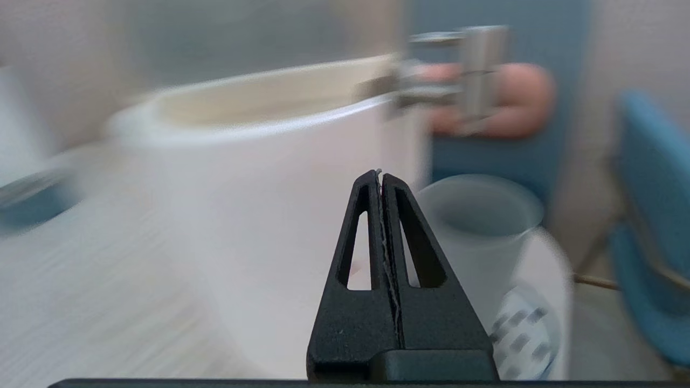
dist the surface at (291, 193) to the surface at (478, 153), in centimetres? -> Roughly 107 cm in a straight line.
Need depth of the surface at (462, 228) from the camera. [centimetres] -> Close to 28 cm.
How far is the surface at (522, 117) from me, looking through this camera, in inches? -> 40 in from the camera.
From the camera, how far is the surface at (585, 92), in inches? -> It's roughly 37 in from the lens.
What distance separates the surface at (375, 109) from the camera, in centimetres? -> 21 cm, roughly.
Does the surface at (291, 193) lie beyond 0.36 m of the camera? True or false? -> false
